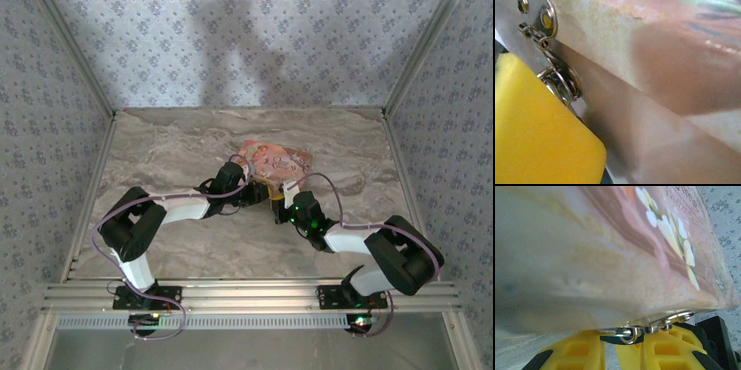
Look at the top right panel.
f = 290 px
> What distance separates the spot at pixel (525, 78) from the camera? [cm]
The depth is 5.4 centimetres.
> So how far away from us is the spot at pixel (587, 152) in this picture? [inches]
The camera is 2.8 inches from the spot at pixel (587, 152).
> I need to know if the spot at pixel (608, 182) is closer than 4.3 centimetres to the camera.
no
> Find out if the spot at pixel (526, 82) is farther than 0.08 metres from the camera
no
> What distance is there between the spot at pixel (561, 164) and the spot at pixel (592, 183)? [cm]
About 1.4 centimetres, straight-line.
